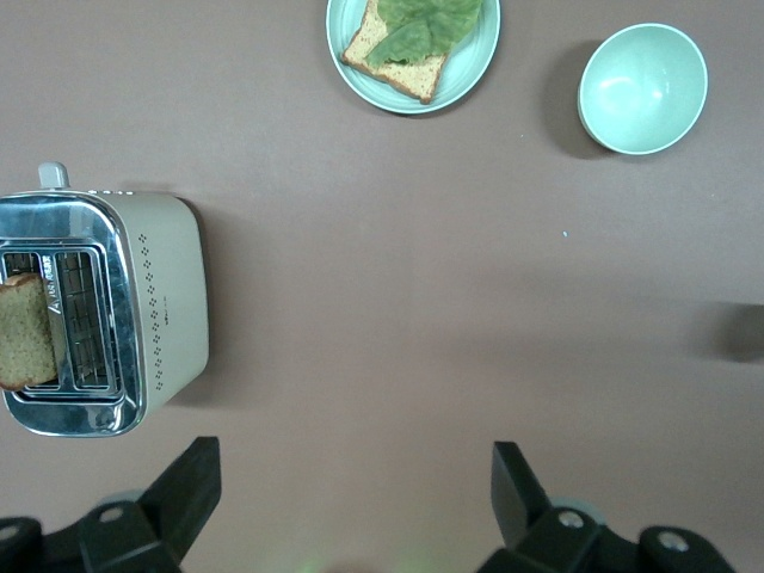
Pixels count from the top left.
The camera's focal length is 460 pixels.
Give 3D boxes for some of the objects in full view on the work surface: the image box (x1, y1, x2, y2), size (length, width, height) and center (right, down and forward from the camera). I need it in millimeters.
- mint green bowl: [578, 23, 708, 155]; [130, 129, 49]; [290, -220, 526] mm

